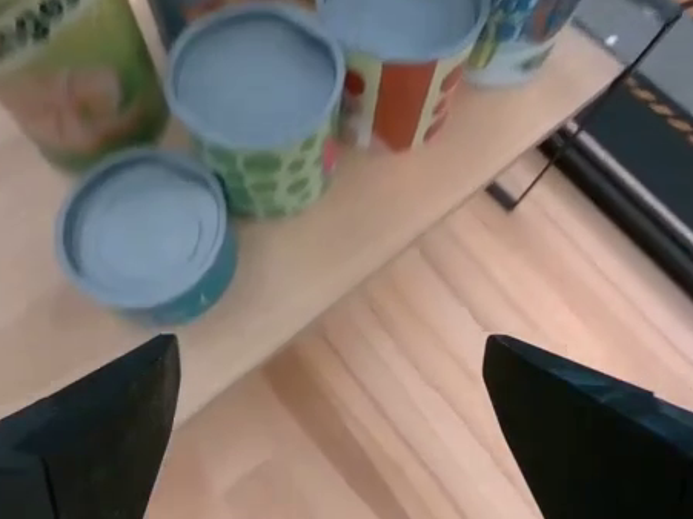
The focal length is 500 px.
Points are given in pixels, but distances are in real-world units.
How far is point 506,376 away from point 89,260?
148 mm

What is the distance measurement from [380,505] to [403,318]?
121mm

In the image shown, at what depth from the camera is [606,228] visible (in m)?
0.39

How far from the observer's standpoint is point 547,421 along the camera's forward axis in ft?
0.29

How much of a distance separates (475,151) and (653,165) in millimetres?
1485

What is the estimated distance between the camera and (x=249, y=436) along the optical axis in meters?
0.32

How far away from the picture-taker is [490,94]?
0.24m

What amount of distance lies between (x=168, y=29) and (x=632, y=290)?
13.53 inches

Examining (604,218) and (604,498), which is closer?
(604,498)

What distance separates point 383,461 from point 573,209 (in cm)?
23.4

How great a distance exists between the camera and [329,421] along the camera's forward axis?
32.4 centimetres

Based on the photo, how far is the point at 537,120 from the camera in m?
0.24

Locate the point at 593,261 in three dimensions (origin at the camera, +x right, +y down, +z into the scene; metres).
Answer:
(0.176, 0.002, 0.380)

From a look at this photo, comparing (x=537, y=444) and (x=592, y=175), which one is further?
(x=592, y=175)

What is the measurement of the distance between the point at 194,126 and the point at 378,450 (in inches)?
9.44

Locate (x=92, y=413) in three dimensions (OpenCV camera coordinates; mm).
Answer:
(-35, 21, 65)

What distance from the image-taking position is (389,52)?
0.620 ft

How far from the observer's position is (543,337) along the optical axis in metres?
0.36

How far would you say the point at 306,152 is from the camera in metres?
0.17

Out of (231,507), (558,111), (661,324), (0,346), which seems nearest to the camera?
(0,346)

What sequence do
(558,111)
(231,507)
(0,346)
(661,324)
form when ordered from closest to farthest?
(0,346)
(558,111)
(231,507)
(661,324)

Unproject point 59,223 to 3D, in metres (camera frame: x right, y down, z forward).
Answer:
(-0.105, -0.013, 0.171)
